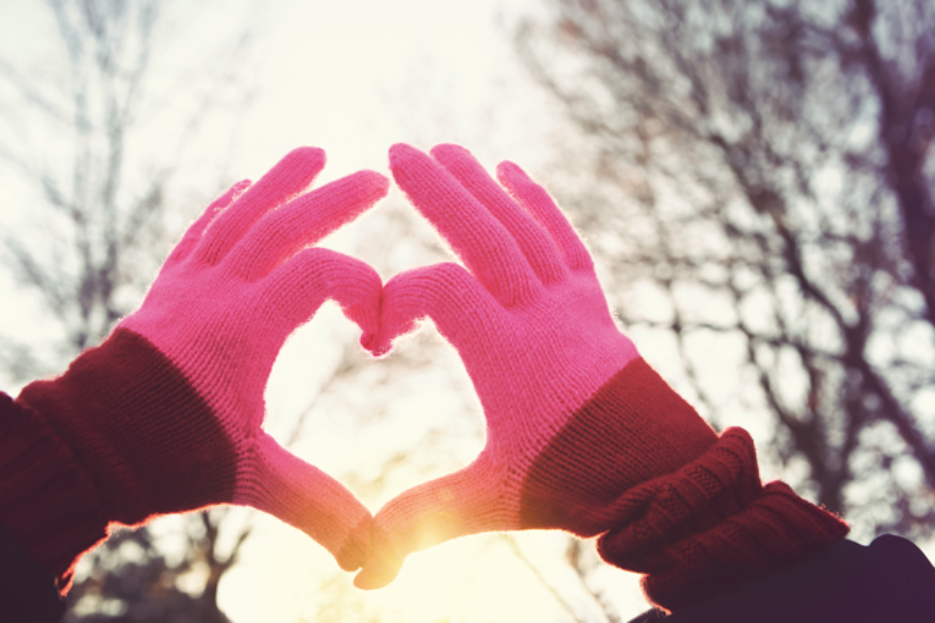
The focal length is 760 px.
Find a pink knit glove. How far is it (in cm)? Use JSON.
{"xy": [524, 369], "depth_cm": 32.2}
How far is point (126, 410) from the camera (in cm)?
28.8
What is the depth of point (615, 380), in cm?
32.0
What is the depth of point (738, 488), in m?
0.28
